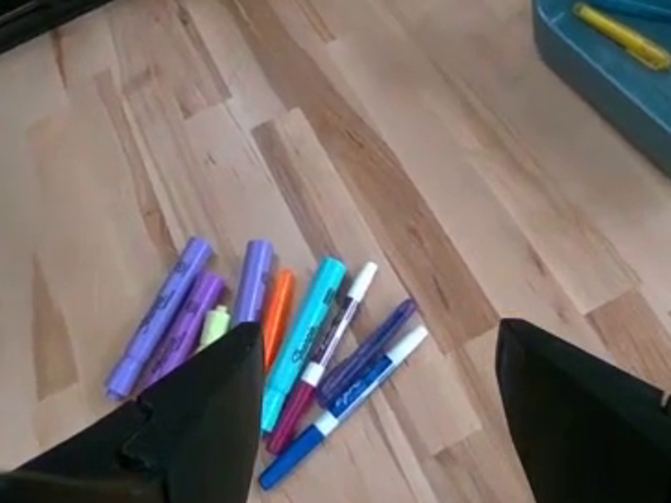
<question>Seen from my wrist camera, is the yellow marker near 646,52 above or below my line, and how far? Report lengths in cm.</question>
<answer>Up: 3.2 cm</answer>
<question>Along the gripper's pointing direction, would the yellow marker near 646,52 lie beyond a 20 cm advance?</question>
<answer>Yes</answer>
<question>What lateral correction lines the TCP up with the yellow marker near 646,52? Report lengths in cm.</question>
<answer>Right: 22.0 cm</answer>
